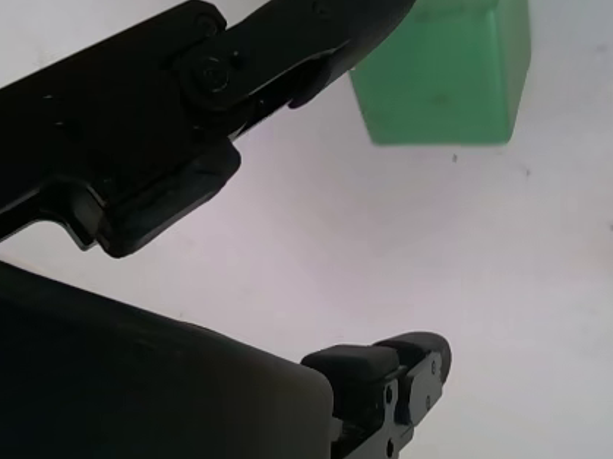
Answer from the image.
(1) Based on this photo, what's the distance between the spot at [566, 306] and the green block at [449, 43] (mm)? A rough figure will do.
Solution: 216
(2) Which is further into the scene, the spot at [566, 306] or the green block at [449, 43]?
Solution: spot at [566, 306]
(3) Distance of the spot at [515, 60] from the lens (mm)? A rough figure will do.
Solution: 172
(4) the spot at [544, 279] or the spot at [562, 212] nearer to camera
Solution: spot at [562, 212]
